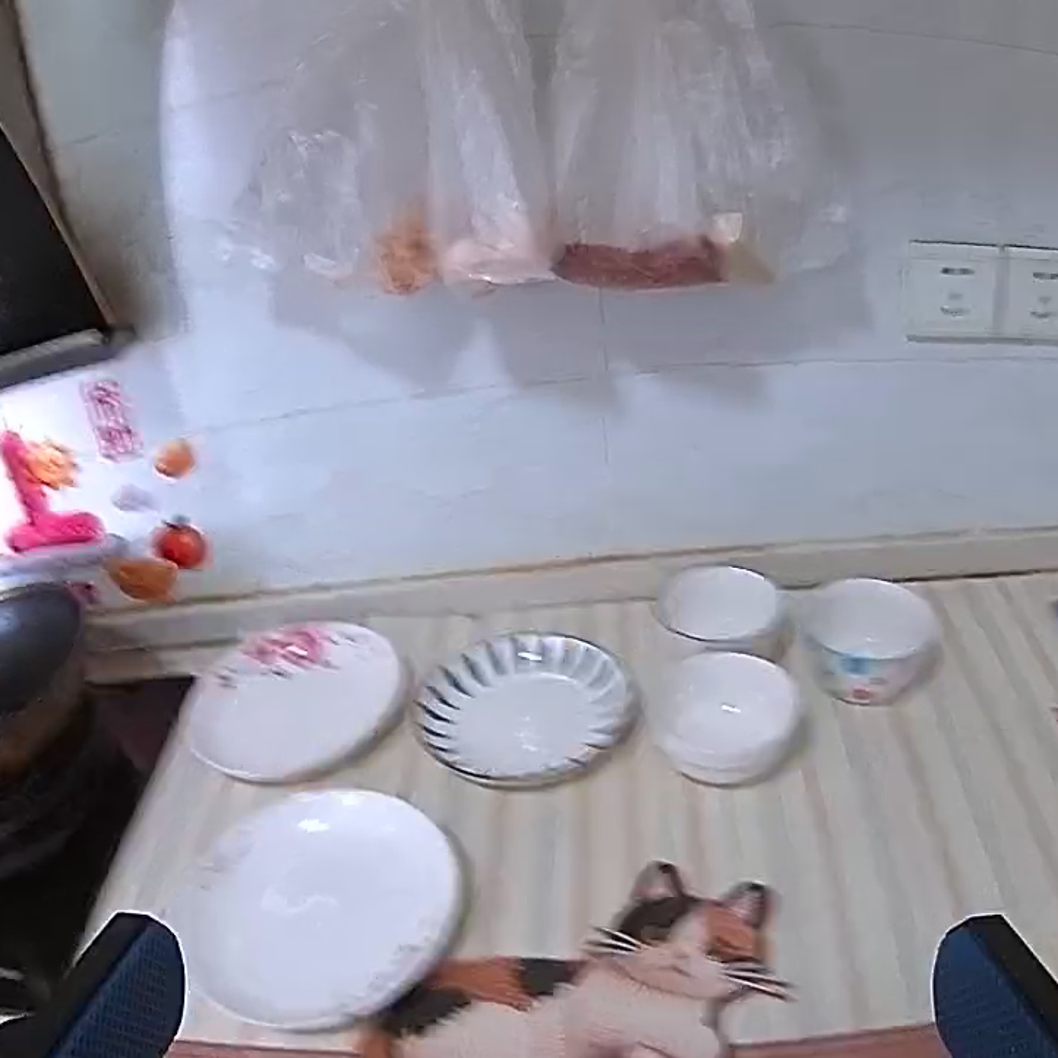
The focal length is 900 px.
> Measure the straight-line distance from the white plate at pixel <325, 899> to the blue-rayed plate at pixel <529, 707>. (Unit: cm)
Approximately 24.2 centimeters
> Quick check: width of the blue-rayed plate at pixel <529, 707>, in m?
Approximately 0.186 meters
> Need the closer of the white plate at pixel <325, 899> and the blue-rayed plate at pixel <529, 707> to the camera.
The white plate
